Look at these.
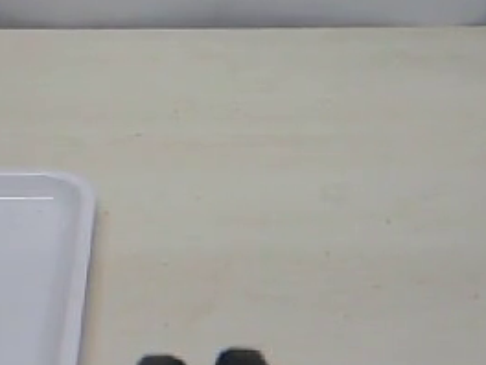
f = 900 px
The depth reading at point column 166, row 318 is 15 inches.
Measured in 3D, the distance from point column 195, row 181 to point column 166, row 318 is 4 inches.
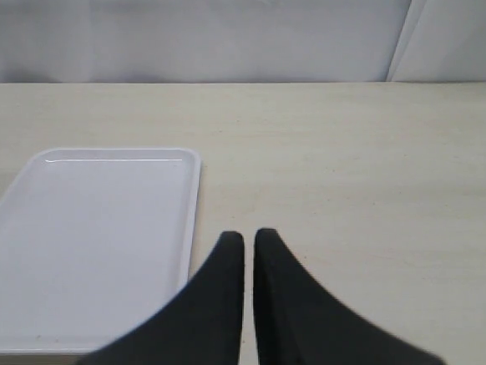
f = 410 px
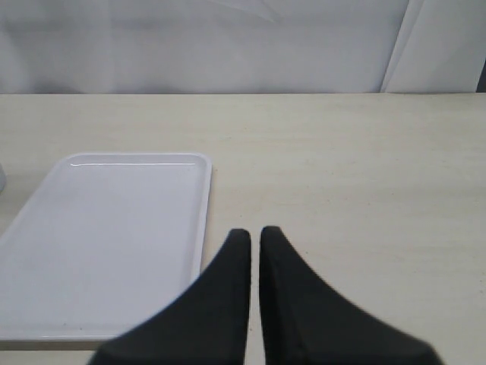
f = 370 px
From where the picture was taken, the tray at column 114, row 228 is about 15 inches away.
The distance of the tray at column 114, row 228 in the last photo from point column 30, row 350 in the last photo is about 5 inches.
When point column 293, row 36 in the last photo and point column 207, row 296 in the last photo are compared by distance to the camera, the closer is point column 207, row 296 in the last photo.
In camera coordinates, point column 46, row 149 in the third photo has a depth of 20 inches.
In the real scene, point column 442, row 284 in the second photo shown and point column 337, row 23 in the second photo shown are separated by 15 inches, point to point.
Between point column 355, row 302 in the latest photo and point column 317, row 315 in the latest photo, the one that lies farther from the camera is point column 355, row 302 in the latest photo.
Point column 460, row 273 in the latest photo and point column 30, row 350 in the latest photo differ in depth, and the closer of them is point column 30, row 350 in the latest photo.
